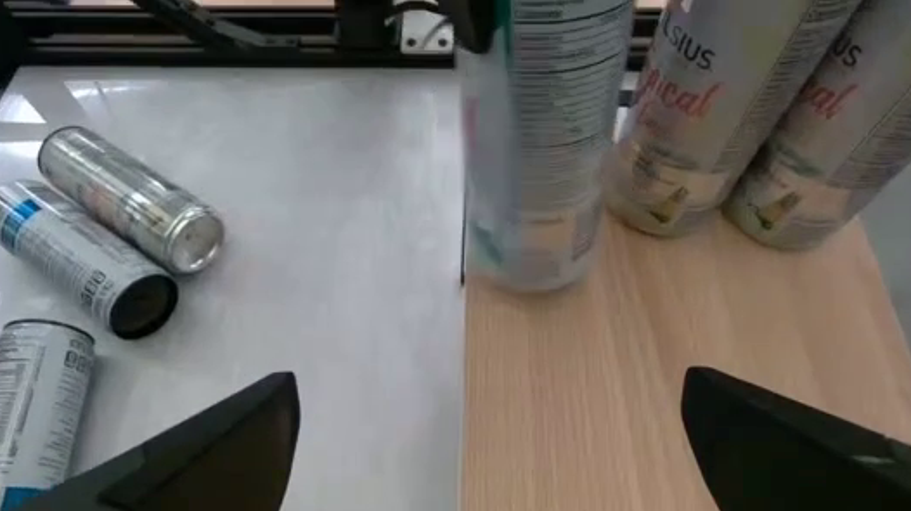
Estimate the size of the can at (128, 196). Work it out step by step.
Actual size ≈ 16.3 cm
Edges: (47, 139), (213, 255)
Size in pixels = √((213 − 47)² + (255 − 139)²) = 203 px
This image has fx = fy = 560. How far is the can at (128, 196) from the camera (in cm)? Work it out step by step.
Distance from the camera = focal length × actual size ÷ size in pixels = 560 × 16.3 ÷ 203 = 45.0 cm
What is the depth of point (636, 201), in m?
0.259
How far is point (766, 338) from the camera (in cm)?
25.0
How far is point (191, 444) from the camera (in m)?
0.073
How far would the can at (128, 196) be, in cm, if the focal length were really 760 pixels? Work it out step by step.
Distance from the camera = focal length × actual size ÷ size in pixels = 760 × 16.3 ÷ 203 = 61.0 cm
